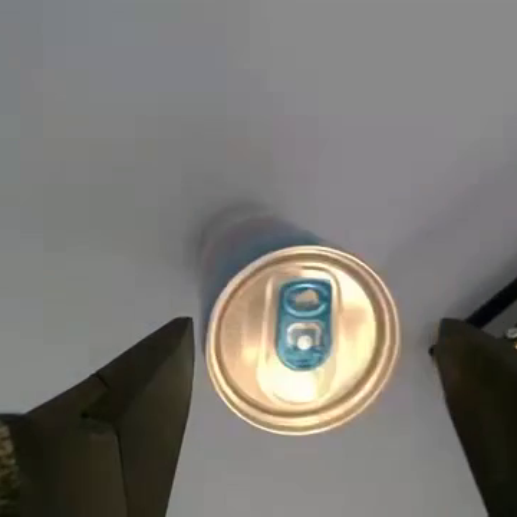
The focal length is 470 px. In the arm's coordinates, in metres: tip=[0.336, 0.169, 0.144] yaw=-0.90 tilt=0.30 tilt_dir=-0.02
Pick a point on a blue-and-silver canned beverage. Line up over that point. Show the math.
Blue-and-silver canned beverage: at (303, 338)
Spot straight below the gripper: (309, 328)
Gap right in the image: about -0.001 m
Gap up in the image: about -0.003 m
Image right, in the arm's axes = (cos(yaw), sin(yaw)) = (cos(-0.90), sin(-0.90)) = (0.622, -0.783)
Image up, in the arm's axes = (-sin(yaw), cos(yaw)) = (0.783, 0.622)
Move = gap right * image right + gap up * image up = -0.001 * (0.622, -0.783) + (-0.003) * (0.783, 0.622) = (-0.003, -0.001) m
Target = tip + move = (0.336, 0.169) + (-0.003, -0.001) = (0.333, 0.168) m
Distance to move = sqrt((-0.003)^2 + (-0.001)^2) = 0.003 m
Already lined up (within 0.02 m)? 0.003 < 0.02, so yes
